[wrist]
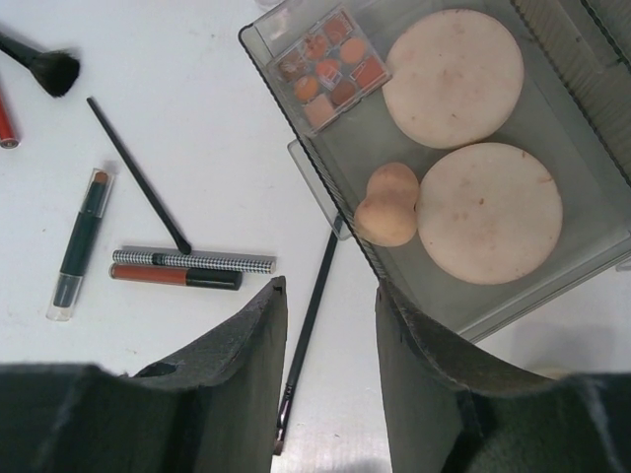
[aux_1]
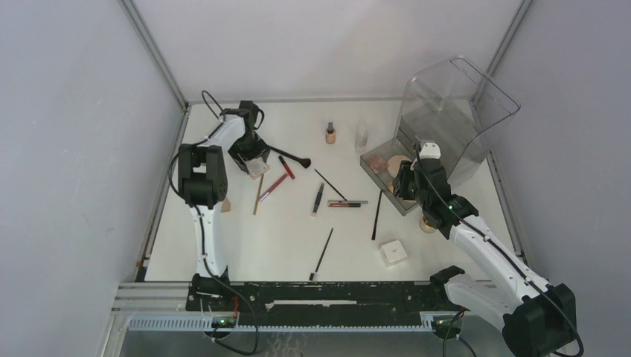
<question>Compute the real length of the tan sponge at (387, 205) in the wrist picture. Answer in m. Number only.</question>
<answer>0.052</answer>
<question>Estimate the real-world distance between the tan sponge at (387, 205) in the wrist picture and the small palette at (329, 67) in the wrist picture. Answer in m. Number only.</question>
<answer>0.114</answer>
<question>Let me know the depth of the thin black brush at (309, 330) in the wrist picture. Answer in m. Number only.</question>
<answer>0.293</answer>
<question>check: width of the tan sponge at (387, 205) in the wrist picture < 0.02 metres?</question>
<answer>no</answer>
